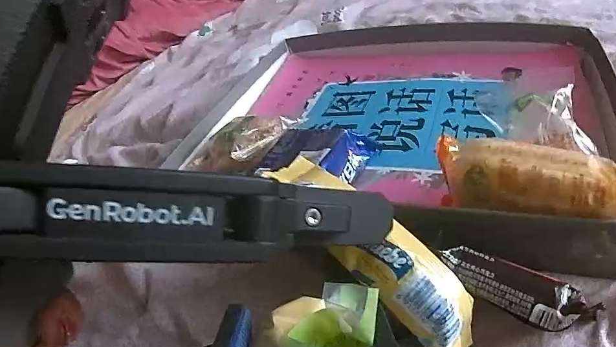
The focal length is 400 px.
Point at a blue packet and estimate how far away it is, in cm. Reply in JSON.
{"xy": [341, 153], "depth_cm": 23.3}
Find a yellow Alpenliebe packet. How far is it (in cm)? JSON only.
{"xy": [420, 290], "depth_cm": 13.1}
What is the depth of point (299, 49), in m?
0.39
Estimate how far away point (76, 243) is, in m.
0.07
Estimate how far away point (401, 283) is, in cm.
13.4
